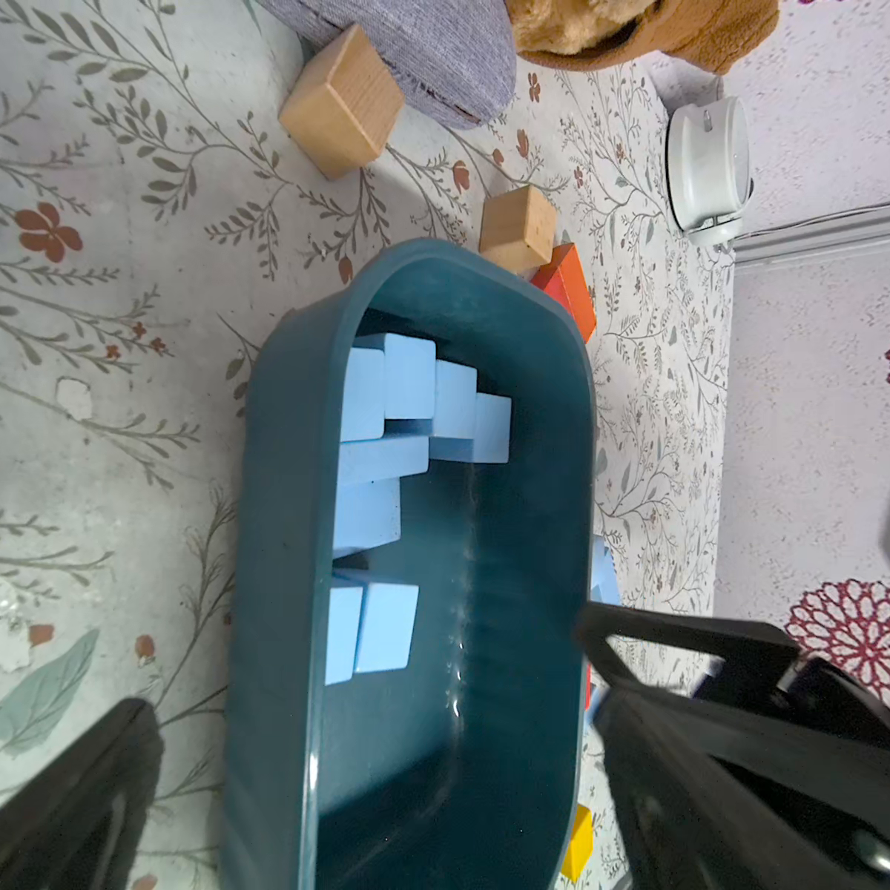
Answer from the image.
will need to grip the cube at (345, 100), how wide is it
4.1 cm
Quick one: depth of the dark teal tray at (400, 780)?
22.7 cm
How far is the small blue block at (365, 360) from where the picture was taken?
16.7 cm
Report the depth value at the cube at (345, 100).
17.1 cm
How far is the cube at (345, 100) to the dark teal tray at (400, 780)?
26.2 cm
